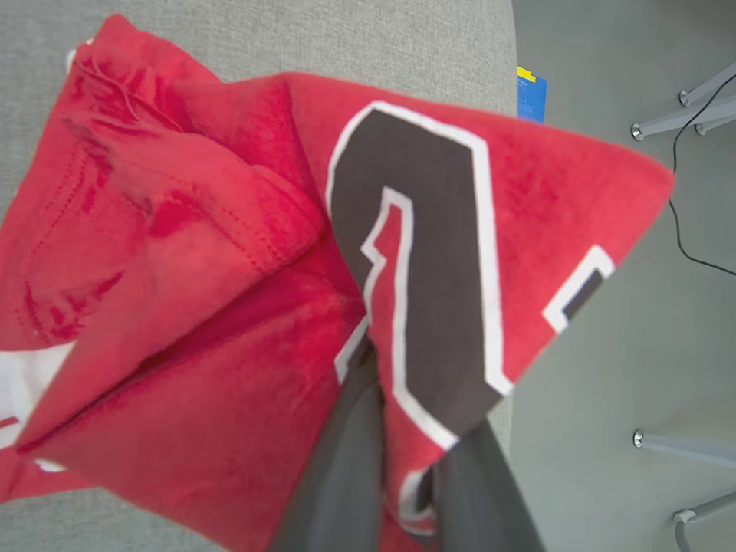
Query: How much is the distance from the spot at pixel (681,87) to the floor at (638,337)?
Result: ~837 millimeters
Query: Estimate the camera's range to the floor at (638,337).
Result: ~997 millimeters
Query: Which one is more in the foreground, the spot at pixel (681,87) or the spot at pixel (95,187)?
Result: the spot at pixel (95,187)
Query: What is the depth value of the spot at pixel (482,22)?
Result: ~249 millimeters
Query: By how much does the camera's distance to the spot at pixel (611,333) exceed its distance to the spot at pixel (13,165)?
Result: ~793 millimeters
Query: depth of the spot at pixel (219,100)
Result: ~138 millimeters
Query: From the camera, how far is the spot at pixel (24,374)?
Result: ~136 millimeters
Query: In three-dimensional space, how far apart are the spot at pixel (13,165) and the spot at pixel (611,333)?
Result: ~1129 millimeters
